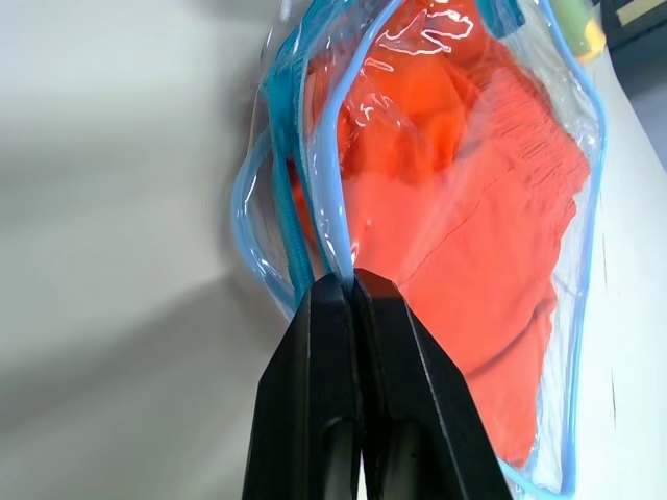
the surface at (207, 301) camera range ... 12 cm
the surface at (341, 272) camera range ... 9 cm
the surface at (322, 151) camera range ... 10 cm
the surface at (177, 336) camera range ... 11 cm
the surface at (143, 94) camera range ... 13 cm
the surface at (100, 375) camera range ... 10 cm
